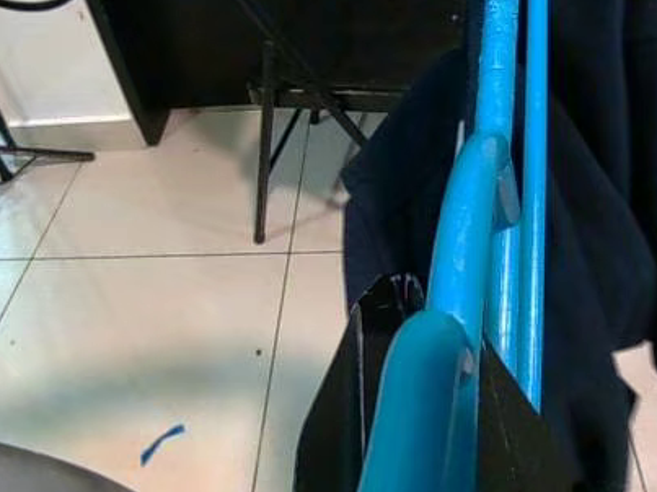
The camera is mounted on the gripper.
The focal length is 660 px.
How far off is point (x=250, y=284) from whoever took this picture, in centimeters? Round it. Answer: Its depth is about 122 centimeters.
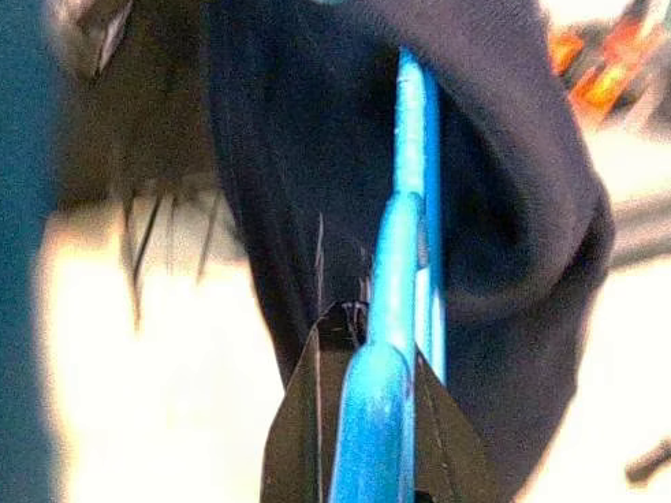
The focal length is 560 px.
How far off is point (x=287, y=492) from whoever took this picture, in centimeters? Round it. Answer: Its depth is about 6 centimeters.
